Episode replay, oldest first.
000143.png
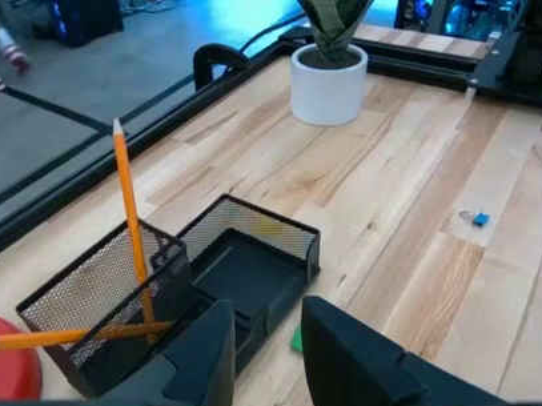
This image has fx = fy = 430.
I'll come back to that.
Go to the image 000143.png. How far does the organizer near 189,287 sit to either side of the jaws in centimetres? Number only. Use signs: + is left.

4.3

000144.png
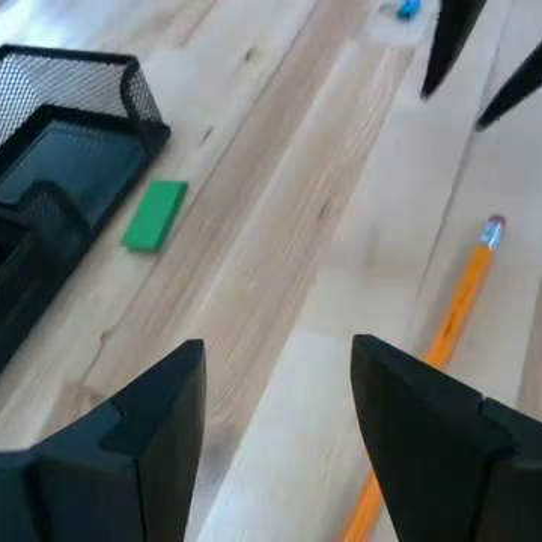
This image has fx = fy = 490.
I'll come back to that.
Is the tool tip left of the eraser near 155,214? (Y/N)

N

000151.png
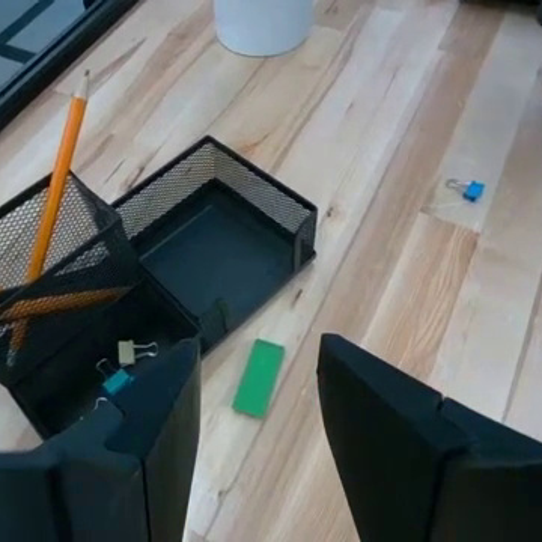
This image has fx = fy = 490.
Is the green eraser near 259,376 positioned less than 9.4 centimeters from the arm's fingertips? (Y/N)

N

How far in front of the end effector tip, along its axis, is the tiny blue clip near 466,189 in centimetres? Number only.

26.7

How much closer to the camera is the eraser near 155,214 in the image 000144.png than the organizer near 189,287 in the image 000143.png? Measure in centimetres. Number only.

7.3

